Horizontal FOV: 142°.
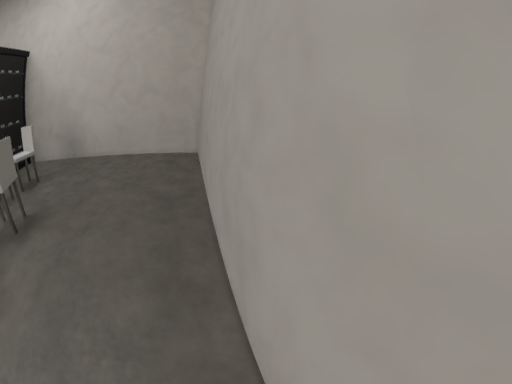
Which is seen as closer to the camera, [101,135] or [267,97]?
[267,97]

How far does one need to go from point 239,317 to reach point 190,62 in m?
3.88

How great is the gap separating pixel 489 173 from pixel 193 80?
4017 millimetres

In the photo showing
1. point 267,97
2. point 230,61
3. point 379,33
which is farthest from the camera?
point 230,61

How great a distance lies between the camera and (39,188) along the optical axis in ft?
5.82

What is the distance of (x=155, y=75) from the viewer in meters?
3.02

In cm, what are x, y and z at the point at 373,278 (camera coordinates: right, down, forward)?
(15.9, 11.7, 23.1)

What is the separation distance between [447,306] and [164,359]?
1.06 m

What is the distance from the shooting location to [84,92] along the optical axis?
2620 millimetres

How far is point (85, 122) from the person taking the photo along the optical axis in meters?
2.87

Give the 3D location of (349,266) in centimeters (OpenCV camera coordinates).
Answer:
(14.2, 11.3, 27.8)

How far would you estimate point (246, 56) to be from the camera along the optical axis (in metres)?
0.74

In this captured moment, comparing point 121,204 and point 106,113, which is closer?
point 121,204

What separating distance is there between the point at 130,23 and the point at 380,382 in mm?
4708

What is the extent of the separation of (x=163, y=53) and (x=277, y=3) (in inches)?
140.00

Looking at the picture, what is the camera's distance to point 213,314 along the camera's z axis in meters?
0.97

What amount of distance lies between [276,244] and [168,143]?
3.72 m

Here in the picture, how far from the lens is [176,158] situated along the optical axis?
343.0 cm

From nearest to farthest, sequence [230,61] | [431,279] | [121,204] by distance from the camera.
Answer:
1. [431,279]
2. [230,61]
3. [121,204]

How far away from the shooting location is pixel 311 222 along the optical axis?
380 millimetres

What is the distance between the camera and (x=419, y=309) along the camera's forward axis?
6.10 inches

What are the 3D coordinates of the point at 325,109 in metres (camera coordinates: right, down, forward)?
(0.119, -0.141, 0.322)

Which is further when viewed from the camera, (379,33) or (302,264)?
(302,264)
